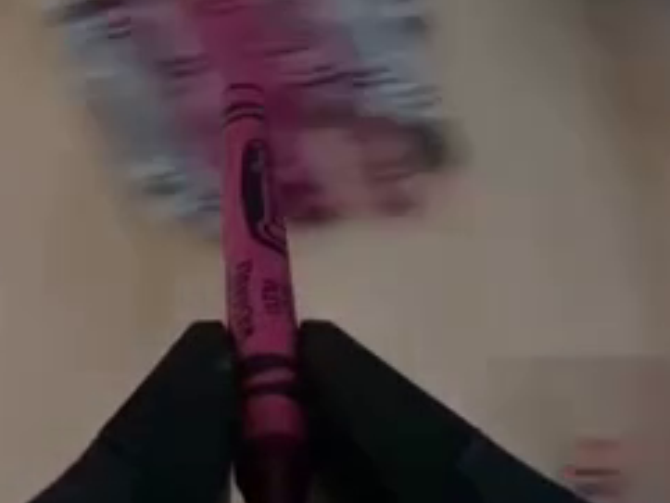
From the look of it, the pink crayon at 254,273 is 106 millimeters from the camera.
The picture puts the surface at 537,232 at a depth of 251 millimeters.
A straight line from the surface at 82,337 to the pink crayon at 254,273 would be 124 millimeters long.
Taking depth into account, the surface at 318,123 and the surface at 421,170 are 31 millimeters apart.
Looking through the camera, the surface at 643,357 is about 242 millimeters away.
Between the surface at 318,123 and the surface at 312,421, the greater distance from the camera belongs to the surface at 318,123.
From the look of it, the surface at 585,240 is 252 millimeters from the camera.
